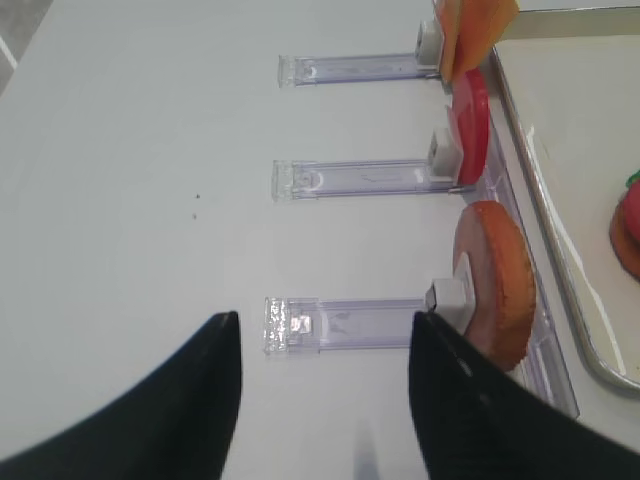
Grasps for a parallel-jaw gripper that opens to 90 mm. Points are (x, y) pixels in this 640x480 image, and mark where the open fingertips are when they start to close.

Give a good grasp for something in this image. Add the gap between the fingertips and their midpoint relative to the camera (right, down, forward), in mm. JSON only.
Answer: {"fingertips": [[430, 129], [507, 117]], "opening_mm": 57, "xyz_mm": [108, -70, 359]}

